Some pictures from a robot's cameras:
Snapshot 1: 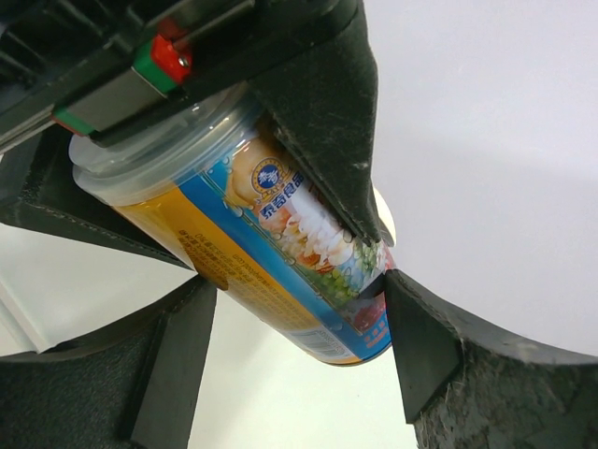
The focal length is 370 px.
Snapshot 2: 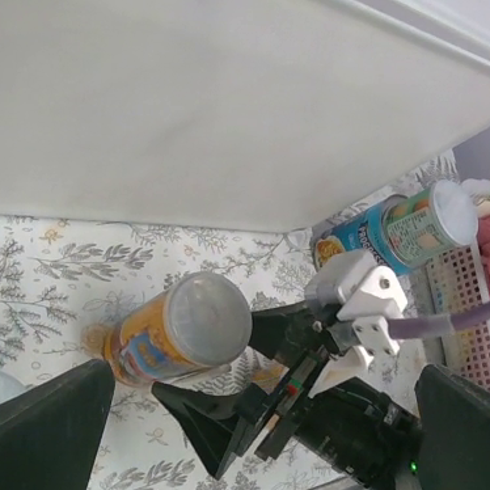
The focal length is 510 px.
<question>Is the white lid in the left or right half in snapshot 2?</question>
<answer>right</answer>
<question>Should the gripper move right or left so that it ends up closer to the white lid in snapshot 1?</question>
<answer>left</answer>
